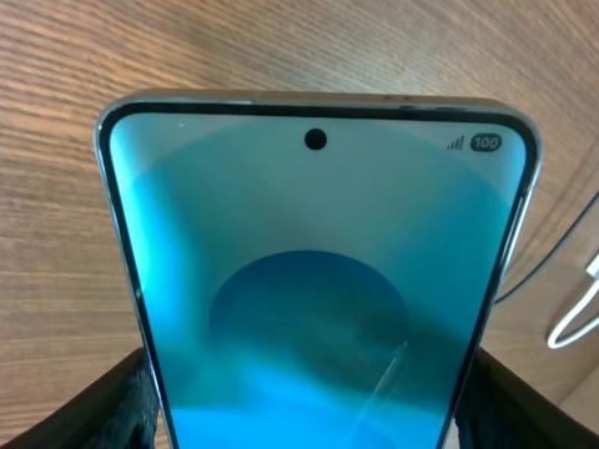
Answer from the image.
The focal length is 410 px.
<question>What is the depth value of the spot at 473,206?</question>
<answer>The camera is 0.064 m from the spot at 473,206.</answer>
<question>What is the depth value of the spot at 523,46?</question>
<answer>The camera is 0.202 m from the spot at 523,46.</answer>
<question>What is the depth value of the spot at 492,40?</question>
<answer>The camera is 0.191 m from the spot at 492,40.</answer>
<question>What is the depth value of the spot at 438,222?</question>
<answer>The camera is 0.066 m from the spot at 438,222.</answer>
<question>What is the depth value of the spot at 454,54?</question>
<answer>The camera is 0.185 m from the spot at 454,54.</answer>
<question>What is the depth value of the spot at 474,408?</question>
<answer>The camera is 0.081 m from the spot at 474,408.</answer>
